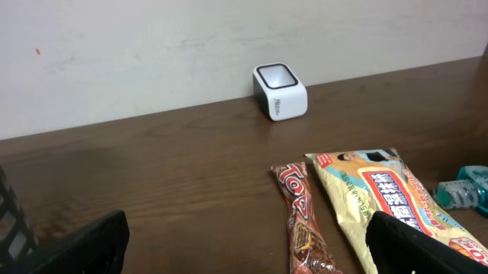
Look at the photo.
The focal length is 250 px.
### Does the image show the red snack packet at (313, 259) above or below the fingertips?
Below

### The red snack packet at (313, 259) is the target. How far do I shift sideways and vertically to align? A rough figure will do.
Right 6 centimeters, down 14 centimeters

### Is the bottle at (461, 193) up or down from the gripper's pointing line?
Down

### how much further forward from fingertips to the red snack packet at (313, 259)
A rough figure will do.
9 centimeters

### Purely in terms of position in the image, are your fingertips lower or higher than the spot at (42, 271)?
Higher

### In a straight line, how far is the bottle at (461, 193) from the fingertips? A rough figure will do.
32 centimeters

